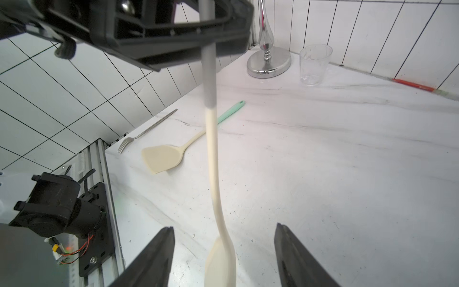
teleop check: sideways distance from claw to the marble at x=338, y=156?
I'd say 0.229 metres to the right.
What is the fingertip distance to the turner at x=161, y=157?
0.352 metres away.
How much reach is still needed along the approach axis to get level with the marble at x=338, y=156?
0.215 metres.
